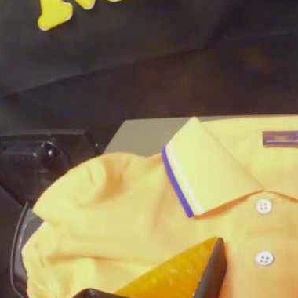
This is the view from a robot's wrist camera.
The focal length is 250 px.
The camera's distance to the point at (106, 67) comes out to 60.9 cm.
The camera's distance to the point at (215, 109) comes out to 62.1 cm.
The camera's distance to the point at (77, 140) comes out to 34.7 cm.
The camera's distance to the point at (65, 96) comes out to 71.6 cm.
